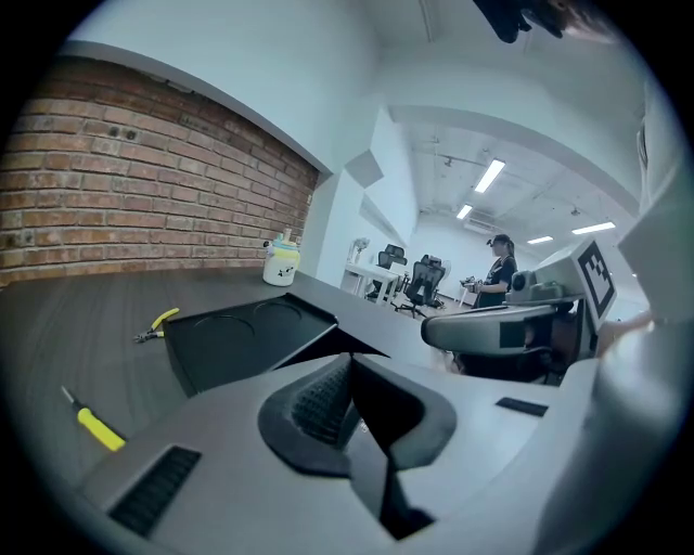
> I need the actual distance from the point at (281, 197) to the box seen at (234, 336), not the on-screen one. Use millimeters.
909
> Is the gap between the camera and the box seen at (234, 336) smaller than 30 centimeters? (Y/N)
Y
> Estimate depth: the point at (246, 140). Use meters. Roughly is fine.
0.56
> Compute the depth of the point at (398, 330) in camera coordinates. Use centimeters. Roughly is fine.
50
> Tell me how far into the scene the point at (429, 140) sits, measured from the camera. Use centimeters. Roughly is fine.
206
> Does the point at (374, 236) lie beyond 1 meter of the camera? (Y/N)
Y
